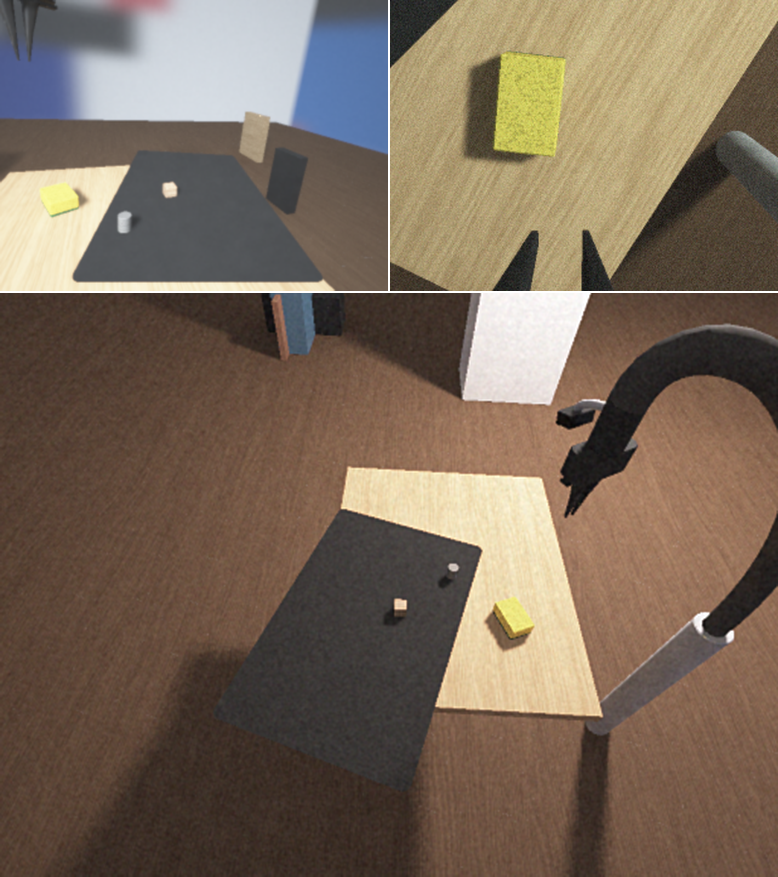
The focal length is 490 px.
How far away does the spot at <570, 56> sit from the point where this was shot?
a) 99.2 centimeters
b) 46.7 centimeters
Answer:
b
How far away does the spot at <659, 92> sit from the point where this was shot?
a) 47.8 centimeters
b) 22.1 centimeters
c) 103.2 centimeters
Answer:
a
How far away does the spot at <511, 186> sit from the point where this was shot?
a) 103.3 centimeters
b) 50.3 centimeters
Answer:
b
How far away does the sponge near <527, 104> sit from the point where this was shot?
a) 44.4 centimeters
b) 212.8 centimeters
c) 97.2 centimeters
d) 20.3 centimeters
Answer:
a
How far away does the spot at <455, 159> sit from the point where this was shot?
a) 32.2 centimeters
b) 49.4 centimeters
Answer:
b
